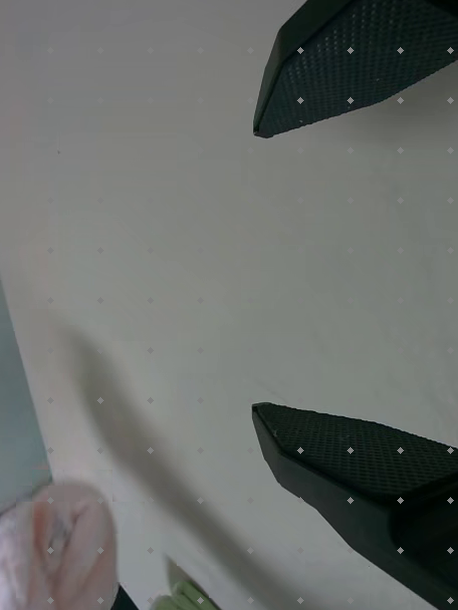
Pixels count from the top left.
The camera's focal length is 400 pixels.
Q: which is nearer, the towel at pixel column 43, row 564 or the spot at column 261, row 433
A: The spot at column 261, row 433
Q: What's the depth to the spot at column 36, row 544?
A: Roughly 30.9 cm
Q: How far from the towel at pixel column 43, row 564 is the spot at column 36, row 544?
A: Roughly 1.7 cm
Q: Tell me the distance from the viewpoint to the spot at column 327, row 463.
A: Roughly 6.5 cm
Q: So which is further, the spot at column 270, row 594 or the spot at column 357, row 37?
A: The spot at column 270, row 594
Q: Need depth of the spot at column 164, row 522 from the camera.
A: Roughly 43.5 cm
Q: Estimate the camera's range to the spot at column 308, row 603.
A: Roughly 29.2 cm
